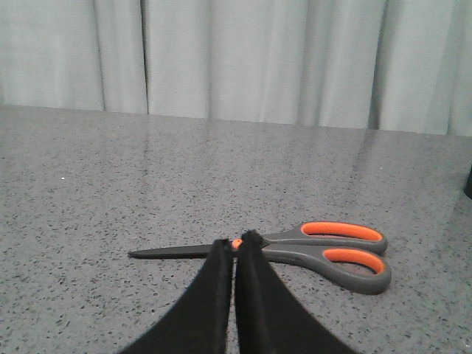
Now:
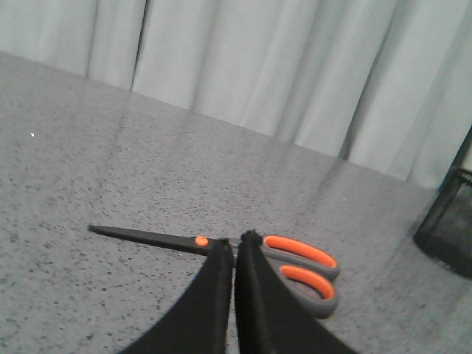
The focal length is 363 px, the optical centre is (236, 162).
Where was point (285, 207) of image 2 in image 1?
[320, 191]
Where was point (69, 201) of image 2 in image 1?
[107, 234]
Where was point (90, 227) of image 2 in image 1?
[129, 254]
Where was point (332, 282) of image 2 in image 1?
[382, 255]
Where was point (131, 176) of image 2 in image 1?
[161, 196]
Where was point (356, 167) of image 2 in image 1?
[389, 133]
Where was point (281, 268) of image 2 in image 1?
[324, 253]
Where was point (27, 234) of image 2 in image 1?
[73, 273]
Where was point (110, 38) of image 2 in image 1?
[116, 70]
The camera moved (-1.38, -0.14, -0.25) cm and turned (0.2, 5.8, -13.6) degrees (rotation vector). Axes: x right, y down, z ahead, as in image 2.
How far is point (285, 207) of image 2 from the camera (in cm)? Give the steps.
In image 1: (320, 191)
Lens distortion: small
With the camera's turn undone = (320, 191) rotated by (-0.2, -5.8, 13.6) degrees = (273, 206)
Parallax in x = 273 - 285 = -12 px
Pixels from centre = 273 - 236 = 37 px
Depth = (focal length * move right - pixels from centre * move ahead) / parallax = (363 * (-1.38) - 37 * (-0.25)) / (-12) = (-500.94 - (-9.25)) / (-12) = -491.69 / (-12) = 41.0 cm
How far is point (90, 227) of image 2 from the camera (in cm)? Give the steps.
In image 1: (129, 254)
Lens distortion: small
With the camera's turn undone = (129, 254) rotated by (-0.2, -5.8, 13.6) degrees = (68, 226)
Parallax in x = 68 - 90 = -22 px
Pixels from centre = 68 - 236 = -168 px
Depth = (focal length * move right - pixels from centre * move ahead) / parallax = (363 * (-1.38) - (-168) * (-0.25)) / (-22) = (-500.94 - 42) / (-22) = -542.94 / (-22) = 24.7 cm
